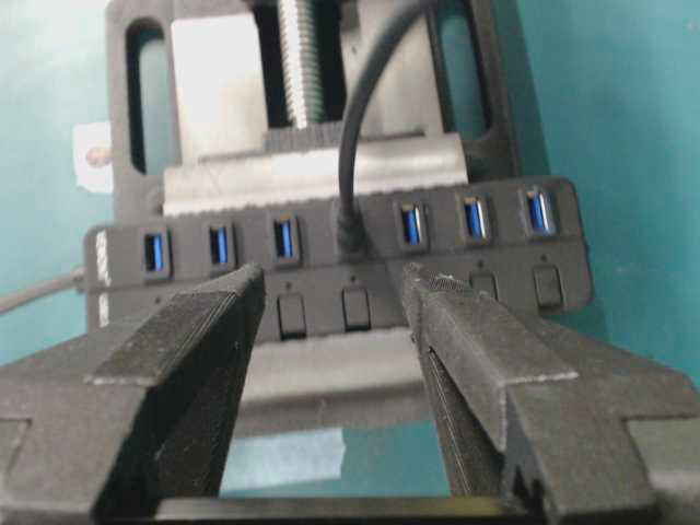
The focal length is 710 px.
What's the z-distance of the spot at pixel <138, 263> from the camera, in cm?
Approximately 22.8 centimetres.
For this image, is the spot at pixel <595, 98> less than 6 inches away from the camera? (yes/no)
no
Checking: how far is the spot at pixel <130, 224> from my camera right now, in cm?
The depth is 23.0 centimetres.
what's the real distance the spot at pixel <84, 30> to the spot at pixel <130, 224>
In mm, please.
About 125 millimetres.
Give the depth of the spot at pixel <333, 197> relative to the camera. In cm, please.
Its depth is about 23.2 centimetres.
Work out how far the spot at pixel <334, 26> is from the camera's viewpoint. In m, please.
I'd say 0.286 metres.
